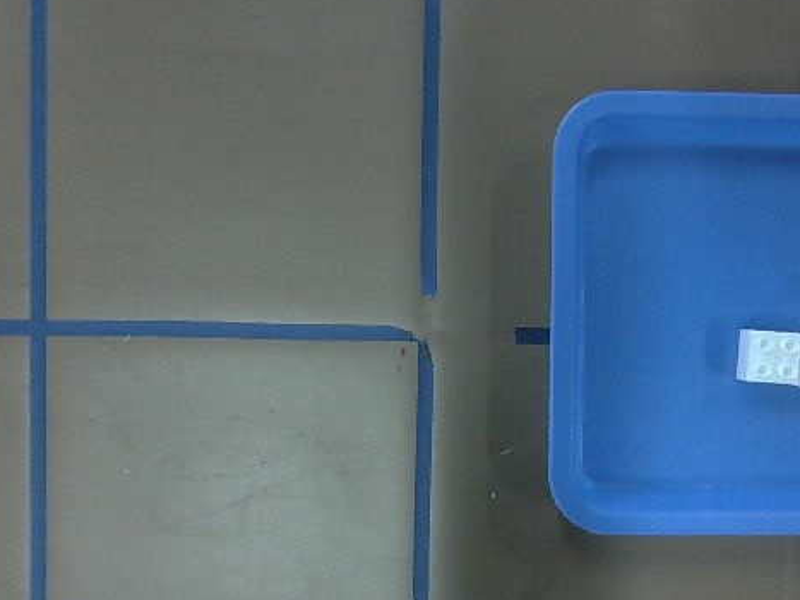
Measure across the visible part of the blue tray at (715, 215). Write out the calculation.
Actual size ≈ 25.7 cm
Edge pixels: (785, 96), (785, 534)
Size in pixels = 534 - 96 = 438 px
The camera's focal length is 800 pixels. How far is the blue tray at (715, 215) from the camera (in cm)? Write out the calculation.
Distance from the camera = focal length * actual size / size in pixels = 800 * 25.7 / 438 = 46.9 cm
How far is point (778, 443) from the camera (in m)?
0.514
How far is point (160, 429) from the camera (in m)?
0.497
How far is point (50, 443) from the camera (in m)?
0.495
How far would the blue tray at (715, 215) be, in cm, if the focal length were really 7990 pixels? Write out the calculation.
Distance from the camera = focal length * actual size / size in pixels = 7990 * 25.7 / 438 = 468.8 cm
